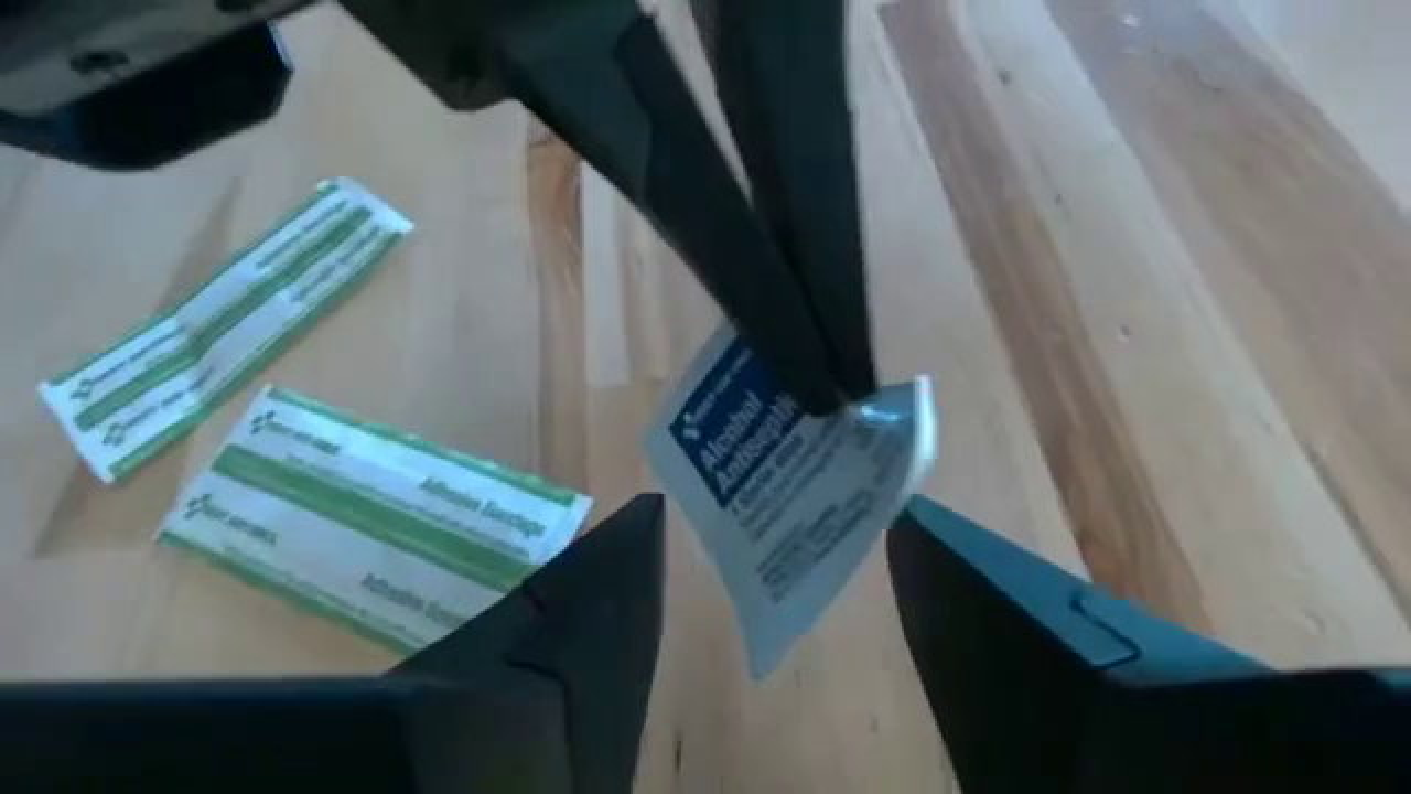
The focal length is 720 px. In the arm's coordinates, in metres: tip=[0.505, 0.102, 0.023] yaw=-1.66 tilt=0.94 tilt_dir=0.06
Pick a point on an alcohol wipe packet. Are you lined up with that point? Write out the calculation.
Alcohol wipe packet: at (790, 490)
Going straight down, the gripper lands at: (788, 520)
Offset right in the picture ≈ 0.002 m
Offset up in the picture ≈ 0.001 m
Picture right, in the arm's axes = (cos(yaw), sin(yaw)) = (cos(-1.66), sin(-1.66)) = (-0.089, -0.996)
Picture up, in the arm's axes = (-sin(yaw), cos(yaw)) = (0.996, -0.089)
Move = offset right · picture right + offset up · picture up = 0.002 · (-0.089, -0.996) + 0.001 · (0.996, -0.089) = (0.001, -0.002) m
Target = tip + move = (0.505, 0.102) + (0.001, -0.002) = (0.506, 0.100) m
Distance to move = √(0.001² + (-0.002)²) = 0.002 m
Lined up (within 0.02 m)? 0.002 < 0.02, so yes
